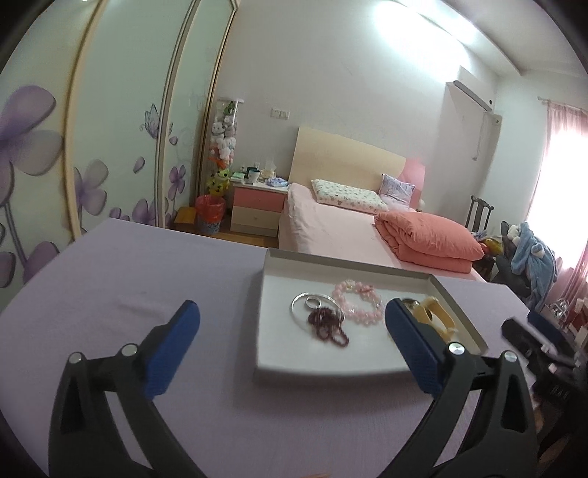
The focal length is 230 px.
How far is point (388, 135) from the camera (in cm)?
202.2
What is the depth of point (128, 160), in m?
0.85
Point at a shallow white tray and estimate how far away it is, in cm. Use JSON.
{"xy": [289, 349], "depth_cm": 22.5}
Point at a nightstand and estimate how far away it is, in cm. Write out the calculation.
Pixel: (258, 204)
Edge pixels: (252, 233), (260, 182)
Apparent span = sqrt((260 - 252)^2 + (233 - 182)^2) = 52 px
Actual span: about 46.0 cm
Depth = focal length * actual span / apparent span = 230 * 46.0 / 52 = 203.5 cm
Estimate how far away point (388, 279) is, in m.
0.38
